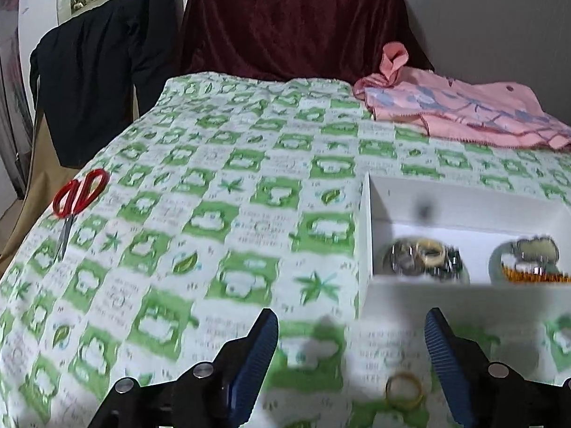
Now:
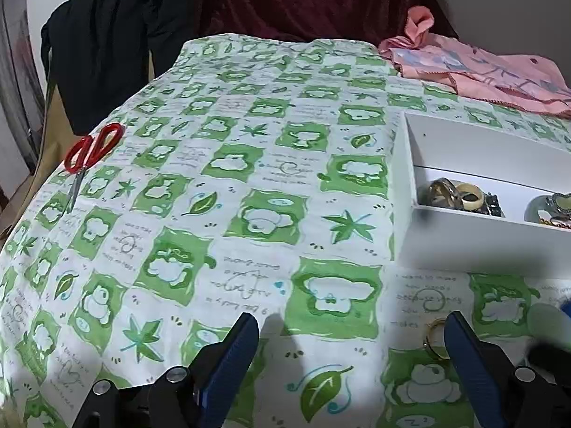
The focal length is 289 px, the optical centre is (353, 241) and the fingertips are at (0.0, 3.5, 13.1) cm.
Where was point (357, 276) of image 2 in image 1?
[324, 336]
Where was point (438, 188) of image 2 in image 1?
[401, 246]
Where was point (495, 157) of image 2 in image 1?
[460, 208]
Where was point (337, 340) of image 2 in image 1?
[307, 393]
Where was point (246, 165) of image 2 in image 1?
[223, 224]
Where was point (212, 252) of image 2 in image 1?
[194, 312]
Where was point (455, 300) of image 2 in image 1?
[414, 355]
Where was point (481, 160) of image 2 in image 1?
[446, 212]
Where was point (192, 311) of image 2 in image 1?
[180, 366]
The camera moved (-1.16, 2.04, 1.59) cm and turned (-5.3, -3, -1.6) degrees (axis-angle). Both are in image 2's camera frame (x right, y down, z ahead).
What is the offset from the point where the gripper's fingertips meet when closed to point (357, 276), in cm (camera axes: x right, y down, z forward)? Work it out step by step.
In image 1: (324, 336)
Lens distortion: too large to triangulate
Depth ≈ 14.7 cm
Right of the camera = (x − centre x) × depth ÷ focal length = (357 − 353) × 14.7 ÷ 289 = 0.2 cm
Down from the camera = (y − centre y) × depth ÷ focal length = (276 − 241) × 14.7 ÷ 289 = 1.8 cm
Offset = (right, down, depth) − fingertips = (0.2, 1.8, 14.7) − (0.0, 3.5, 13.1) = (0.2, -1.7, 1.6) cm
Would the fingertips close on that exact spot? no
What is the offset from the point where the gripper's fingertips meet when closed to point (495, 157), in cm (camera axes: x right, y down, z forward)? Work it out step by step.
In image 1: (460, 208)
Lens distortion: too large to triangulate
Depth ≈ 19.6 cm
Right of the camera ≈ 10.9 cm
Down from the camera ≈ -6.5 cm
Offset = (right, down, depth) − fingertips = (10.9, -6.5, 19.6) − (0.0, 3.5, 13.1) = (10.9, -10.0, 6.5) cm
Would the fingertips close on that exact spot? no
